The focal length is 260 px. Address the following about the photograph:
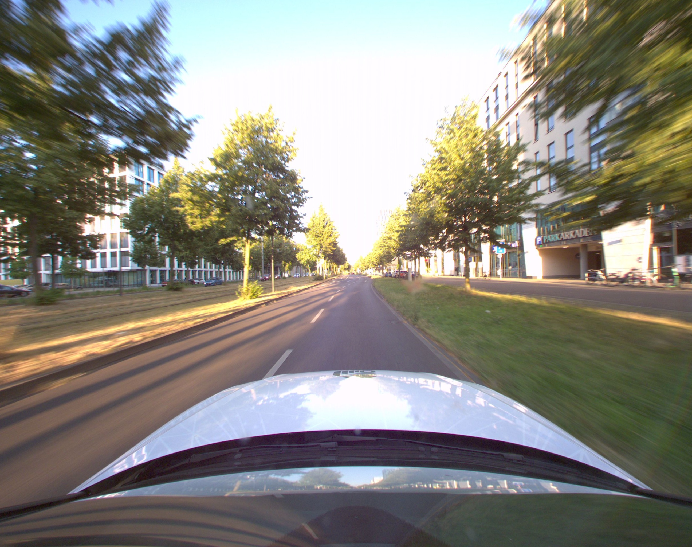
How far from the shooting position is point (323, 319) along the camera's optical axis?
28.7 feet

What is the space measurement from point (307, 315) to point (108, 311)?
8.57 m

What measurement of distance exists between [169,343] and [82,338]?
6.37ft

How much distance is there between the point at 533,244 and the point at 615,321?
25528 millimetres

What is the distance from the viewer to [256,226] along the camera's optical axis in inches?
509

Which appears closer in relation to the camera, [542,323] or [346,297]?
[542,323]

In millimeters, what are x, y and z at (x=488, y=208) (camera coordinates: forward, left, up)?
(12178, -6488, 2932)

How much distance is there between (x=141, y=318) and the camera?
8.67 meters

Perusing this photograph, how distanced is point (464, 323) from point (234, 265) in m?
57.1

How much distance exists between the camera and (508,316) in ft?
21.7

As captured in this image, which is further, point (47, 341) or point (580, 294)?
point (580, 294)

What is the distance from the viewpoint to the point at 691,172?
11.8 feet

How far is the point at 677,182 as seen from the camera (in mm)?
3432

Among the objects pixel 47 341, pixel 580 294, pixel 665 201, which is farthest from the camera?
pixel 580 294

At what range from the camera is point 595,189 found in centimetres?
468

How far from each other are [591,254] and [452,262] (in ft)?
73.4

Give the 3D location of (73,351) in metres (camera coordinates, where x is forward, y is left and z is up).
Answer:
(4.62, 4.96, -1.40)

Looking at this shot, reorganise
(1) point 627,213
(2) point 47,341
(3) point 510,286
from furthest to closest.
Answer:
1. (3) point 510,286
2. (2) point 47,341
3. (1) point 627,213

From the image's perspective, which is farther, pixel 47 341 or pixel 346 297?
pixel 346 297

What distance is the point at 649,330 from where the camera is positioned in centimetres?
508

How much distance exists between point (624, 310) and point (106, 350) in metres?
12.4

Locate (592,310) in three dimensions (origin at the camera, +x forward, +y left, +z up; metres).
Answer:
(7.10, -6.62, -1.05)

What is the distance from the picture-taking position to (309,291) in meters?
21.0
